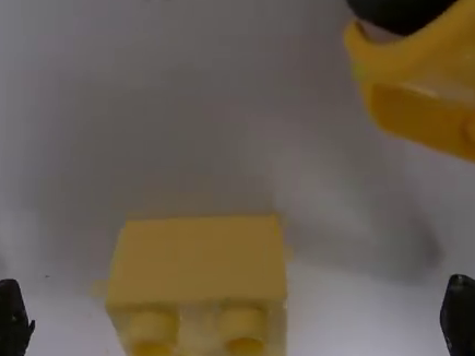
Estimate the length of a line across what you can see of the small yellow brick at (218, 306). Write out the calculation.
Physical size ≈ 3.1 cm
Endpoints: (107, 311), (286, 304)
Size in pixels = √((286 − 107)² + (311 − 304)²) = 179 px
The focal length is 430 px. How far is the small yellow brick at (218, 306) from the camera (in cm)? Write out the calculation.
Distance from the camera = focal length × physical size / size in pixels = 430 × 3.1 / 179 = 7.4 cm
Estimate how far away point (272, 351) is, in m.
0.082
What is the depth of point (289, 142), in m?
0.075
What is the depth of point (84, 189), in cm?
8.1
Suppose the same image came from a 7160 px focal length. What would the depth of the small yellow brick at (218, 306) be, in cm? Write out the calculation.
Distance from the camera = focal length × physical size / size in pixels = 7160 × 3.1 / 179 = 124.0 cm
